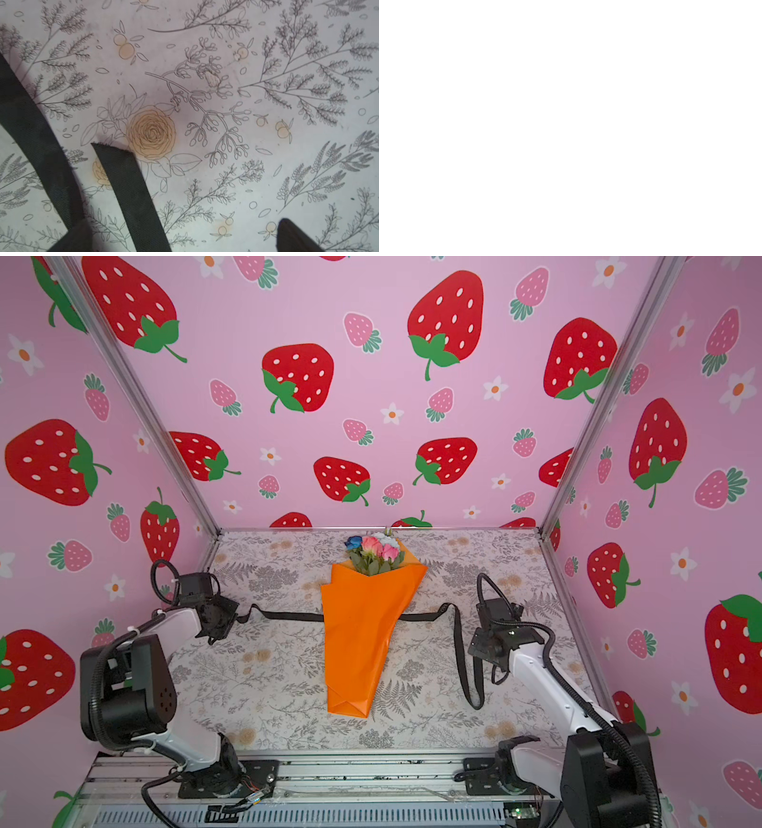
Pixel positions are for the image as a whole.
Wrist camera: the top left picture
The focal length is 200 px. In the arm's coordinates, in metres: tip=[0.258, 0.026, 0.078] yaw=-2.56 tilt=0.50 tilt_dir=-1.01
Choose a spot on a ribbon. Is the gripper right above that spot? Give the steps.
Ribbon: pixel (2, 104)
Going straight down, the gripper lands at: (181, 187)
Gap right in the image ≈ -0.138 m
Gap up in the image ≈ 0.062 m
Image right, in the arm's axes = (cos(yaw), sin(yaw)) = (cos(-2.56), sin(-2.56)) = (-0.836, -0.549)
Image up, in the arm's axes = (-sin(yaw), cos(yaw)) = (0.549, -0.836)
Move = gap right × image right + gap up × image up = -0.138 × (-0.836, -0.549) + 0.062 × (0.549, -0.836) = (0.149, 0.024) m
Goal = tip + move = (0.258, 0.026) + (0.149, 0.024) = (0.407, 0.050) m
Length of the move = √(0.149² + 0.024²) = 0.151 m
Lined up (within 0.02 m)? 0.151 ≥ 0.02, so no
